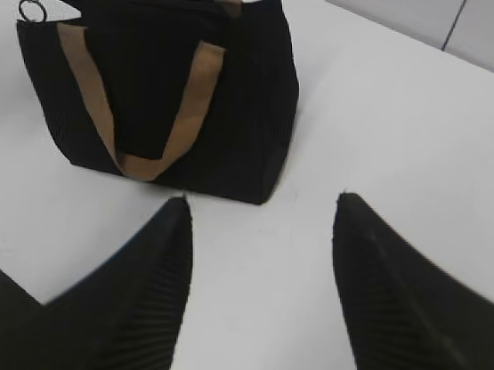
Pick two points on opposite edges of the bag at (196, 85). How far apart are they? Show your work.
Real size ≈ 28.9 cm
Endpoints: (21, 51), (296, 105)
Size in pixels = √((296 − 21)² + (105 − 51)²) = 280 px
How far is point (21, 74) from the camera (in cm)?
60.7
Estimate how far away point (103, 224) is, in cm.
48.8
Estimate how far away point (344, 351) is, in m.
0.41
